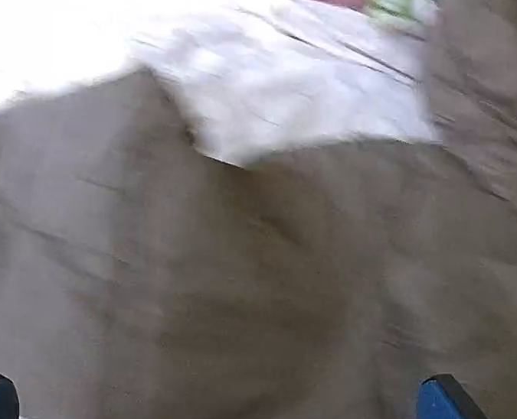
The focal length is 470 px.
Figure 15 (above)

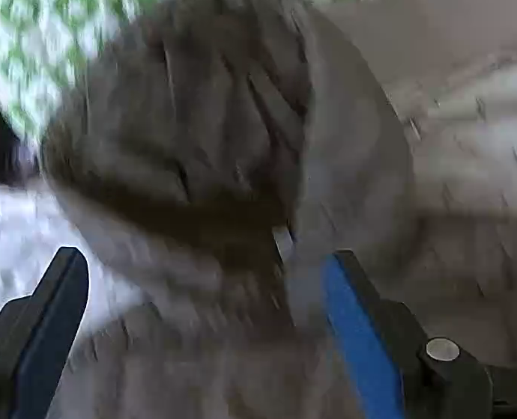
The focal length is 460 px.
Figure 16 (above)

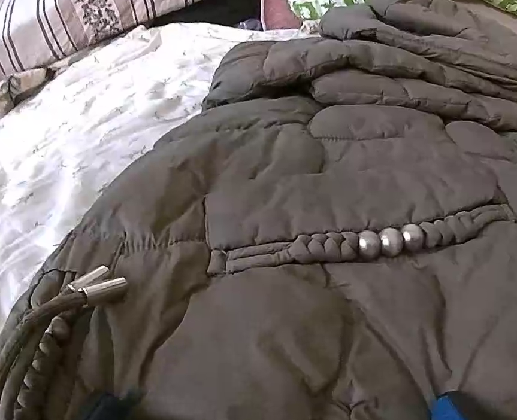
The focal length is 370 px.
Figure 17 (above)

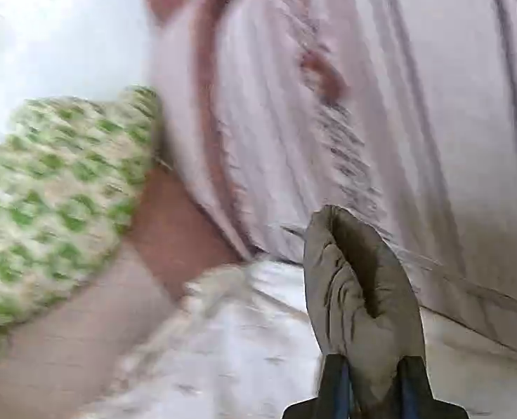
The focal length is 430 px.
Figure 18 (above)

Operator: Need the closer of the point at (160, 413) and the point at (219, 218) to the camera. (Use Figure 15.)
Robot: The point at (160, 413).
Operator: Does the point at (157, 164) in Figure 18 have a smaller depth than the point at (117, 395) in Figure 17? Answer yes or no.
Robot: No.
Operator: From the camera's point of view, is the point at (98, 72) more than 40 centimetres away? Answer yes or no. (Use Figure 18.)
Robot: Yes.
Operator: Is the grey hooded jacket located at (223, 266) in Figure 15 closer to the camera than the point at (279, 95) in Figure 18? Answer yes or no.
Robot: Yes.
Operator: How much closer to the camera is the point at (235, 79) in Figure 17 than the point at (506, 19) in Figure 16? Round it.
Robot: 7 centimetres.
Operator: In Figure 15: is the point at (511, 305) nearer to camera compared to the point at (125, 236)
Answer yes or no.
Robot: No.
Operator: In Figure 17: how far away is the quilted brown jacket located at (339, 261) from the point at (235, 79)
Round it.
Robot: About 22 centimetres.
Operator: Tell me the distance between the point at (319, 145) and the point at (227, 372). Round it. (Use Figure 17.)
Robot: About 15 centimetres.
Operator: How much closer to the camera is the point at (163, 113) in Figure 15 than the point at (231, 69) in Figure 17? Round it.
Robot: 10 centimetres.
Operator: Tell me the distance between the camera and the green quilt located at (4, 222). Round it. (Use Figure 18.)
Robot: About 48 centimetres.
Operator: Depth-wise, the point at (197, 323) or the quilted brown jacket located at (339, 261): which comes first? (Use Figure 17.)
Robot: The point at (197, 323).
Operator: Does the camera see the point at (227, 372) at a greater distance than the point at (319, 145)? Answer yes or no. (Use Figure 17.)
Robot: No.
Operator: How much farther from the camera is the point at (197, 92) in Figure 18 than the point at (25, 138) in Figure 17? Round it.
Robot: 14 centimetres.
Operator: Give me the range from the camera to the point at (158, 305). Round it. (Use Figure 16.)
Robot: About 40 centimetres.
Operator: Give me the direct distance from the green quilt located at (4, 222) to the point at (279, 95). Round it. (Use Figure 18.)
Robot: About 37 centimetres.
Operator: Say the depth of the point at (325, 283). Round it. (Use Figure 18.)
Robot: About 14 centimetres.
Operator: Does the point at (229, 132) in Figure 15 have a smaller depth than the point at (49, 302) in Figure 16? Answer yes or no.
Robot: No.
